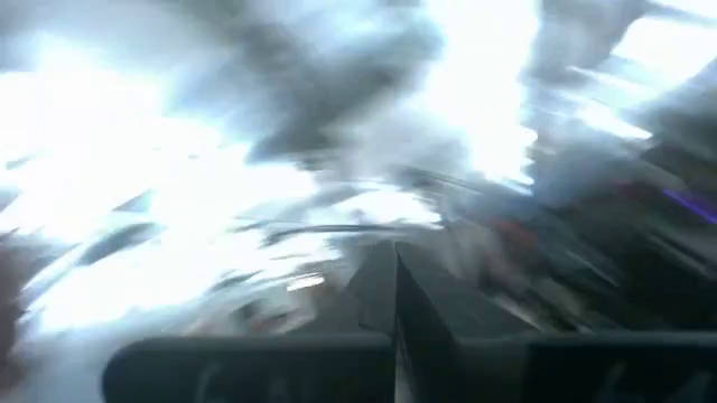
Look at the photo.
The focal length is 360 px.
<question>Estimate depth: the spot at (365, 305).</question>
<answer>about 2.7 in</answer>
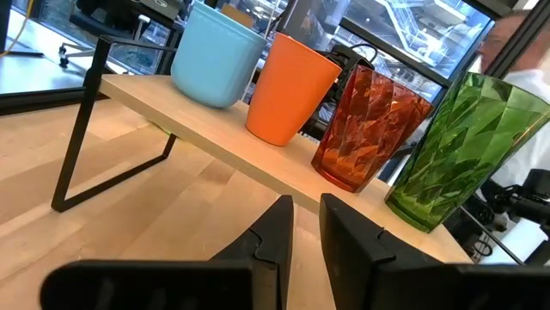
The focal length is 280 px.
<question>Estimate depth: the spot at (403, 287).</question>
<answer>about 1.9 in</answer>
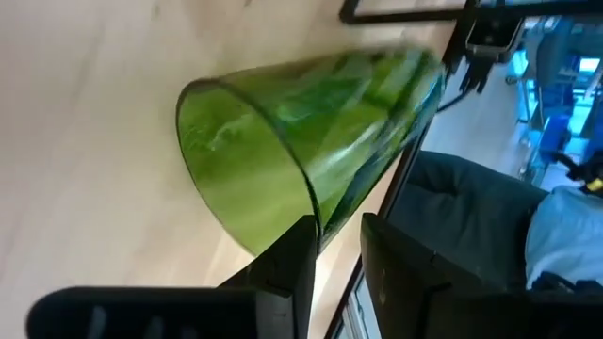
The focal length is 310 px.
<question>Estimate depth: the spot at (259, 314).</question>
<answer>about 1.4 in</answer>
